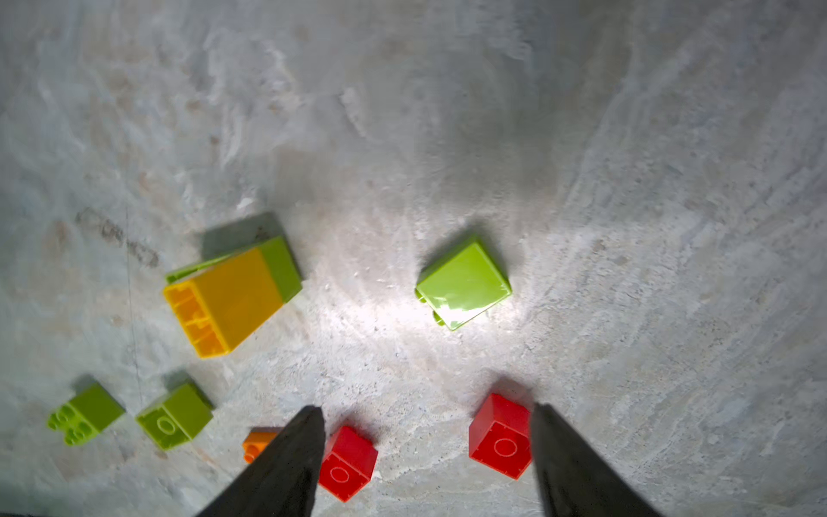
sideways alignment to the lime green lego brick located at [176, 417] ... Left 166 millimeters.
the yellow lego brick located at [222, 302] side relative to gripper (left/right) ... Left.
jaw tips to the yellow lego brick located at [222, 302] forward along the gripper's axis ... 39 millimeters.
fingertip plane to the lime green lego brick located at [176, 417] ... 65 millimeters.
